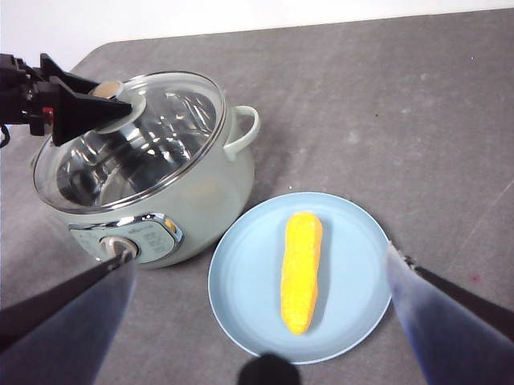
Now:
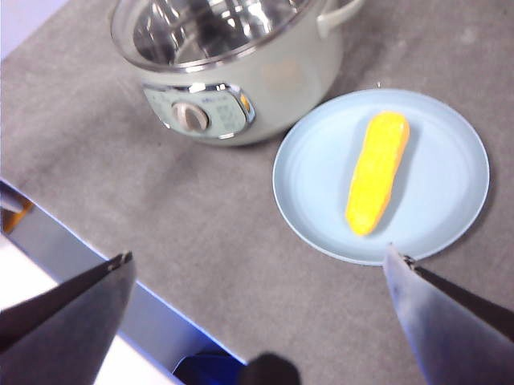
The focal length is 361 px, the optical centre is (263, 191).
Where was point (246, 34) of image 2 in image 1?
[167, 159]
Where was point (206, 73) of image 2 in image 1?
[130, 207]
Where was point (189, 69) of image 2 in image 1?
[114, 206]
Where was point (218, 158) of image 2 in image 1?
[153, 280]
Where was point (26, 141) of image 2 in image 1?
out of view
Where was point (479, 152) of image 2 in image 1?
[381, 236]
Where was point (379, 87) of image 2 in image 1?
[291, 189]
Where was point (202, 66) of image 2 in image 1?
[127, 202]
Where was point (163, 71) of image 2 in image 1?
[88, 212]
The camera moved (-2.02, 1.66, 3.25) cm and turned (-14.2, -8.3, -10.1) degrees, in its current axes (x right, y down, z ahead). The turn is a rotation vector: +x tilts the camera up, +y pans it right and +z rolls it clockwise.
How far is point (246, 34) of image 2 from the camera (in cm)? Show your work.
In image 1: (167, 159)
Lens distortion: small
Corrected for the turn = (167, 159) rotated by (14.2, 8.3, 10.1) degrees = (233, 55)
Parallax in y = 55 - 34 = 21 px
Pixels from centre = 55 - 191 = -136 px
Depth = (focal length × move down - pixels from centre × move ahead) / parallax = (361 × 1.66 - (-136) × 3.25) / 21 = (599.26 - (-442)) / 21 = 1041.26 / 21 = 49.6 cm
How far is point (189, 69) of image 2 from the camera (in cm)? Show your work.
In image 1: (114, 206)
Lens distortion: small
Corrected for the turn = (114, 206) rotated by (14.2, 8.3, 10.1) degrees = (176, 96)
Parallax in y = 96 - 69 = 27 px
Pixels from centre = 96 - 191 = -95 px
Depth = (focal length × move down - pixels from centre × move ahead) / parallax = (361 × 1.66 - (-95) × 3.25) / 27 = (599.26 - (-308.75)) / 27 = 908.01 / 27 = 33.6 cm
